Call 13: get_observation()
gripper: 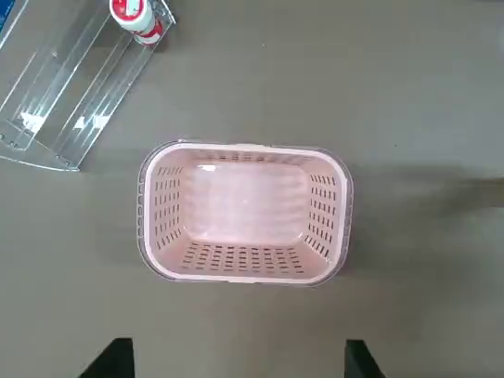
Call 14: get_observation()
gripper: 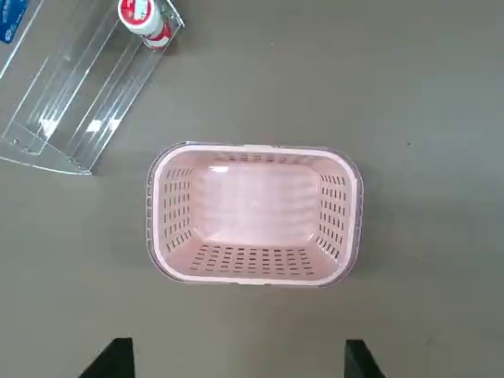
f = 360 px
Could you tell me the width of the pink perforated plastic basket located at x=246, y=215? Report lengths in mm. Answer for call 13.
Roughly 199 millimeters.

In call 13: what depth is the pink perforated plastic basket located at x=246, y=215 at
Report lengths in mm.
Roughly 677 millimeters.

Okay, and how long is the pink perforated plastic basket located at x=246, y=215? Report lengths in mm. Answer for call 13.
Roughly 303 millimeters.

